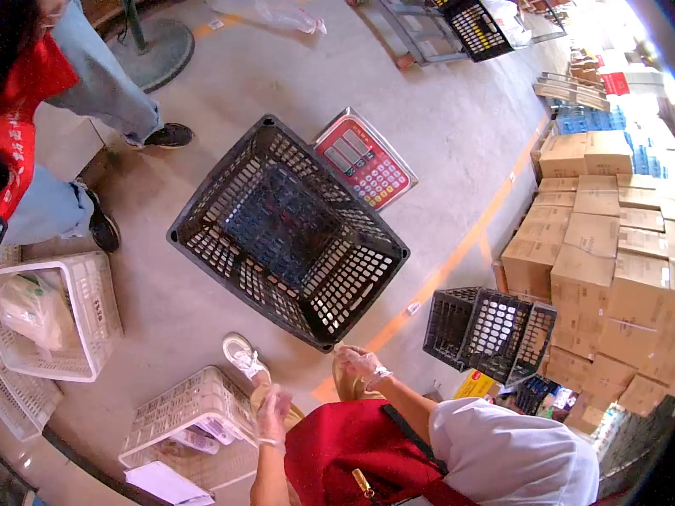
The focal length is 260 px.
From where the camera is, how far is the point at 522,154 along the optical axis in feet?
5.995

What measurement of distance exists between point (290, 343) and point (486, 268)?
1.322 m

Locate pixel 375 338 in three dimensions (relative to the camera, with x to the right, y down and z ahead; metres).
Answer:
(0.186, 0.402, 1.173)

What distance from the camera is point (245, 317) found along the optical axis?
929 millimetres

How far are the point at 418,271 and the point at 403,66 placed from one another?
1067 mm

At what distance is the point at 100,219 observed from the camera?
58.9 centimetres

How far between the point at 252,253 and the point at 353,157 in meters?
0.444

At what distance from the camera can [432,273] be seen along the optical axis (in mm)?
1273

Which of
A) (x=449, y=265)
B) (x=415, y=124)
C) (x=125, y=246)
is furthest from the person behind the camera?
(x=449, y=265)

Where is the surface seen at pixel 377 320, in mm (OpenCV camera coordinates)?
(188, 311, 1163)

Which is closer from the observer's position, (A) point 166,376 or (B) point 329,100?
(A) point 166,376

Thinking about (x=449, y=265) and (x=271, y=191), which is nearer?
(x=271, y=191)

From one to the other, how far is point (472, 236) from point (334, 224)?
981mm

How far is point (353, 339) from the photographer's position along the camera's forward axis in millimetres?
1131

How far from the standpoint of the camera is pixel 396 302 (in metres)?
1.187

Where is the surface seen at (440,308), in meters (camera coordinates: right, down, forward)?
(0.535, 0.281, 1.246)

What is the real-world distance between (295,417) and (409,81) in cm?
154.8

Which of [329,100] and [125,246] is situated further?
[329,100]

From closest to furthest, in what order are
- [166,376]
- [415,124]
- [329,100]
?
1. [166,376]
2. [329,100]
3. [415,124]

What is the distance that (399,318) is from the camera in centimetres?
121.1

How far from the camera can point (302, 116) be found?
37.85 inches

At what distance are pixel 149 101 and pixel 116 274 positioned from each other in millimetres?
586

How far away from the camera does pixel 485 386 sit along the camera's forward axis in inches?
57.00
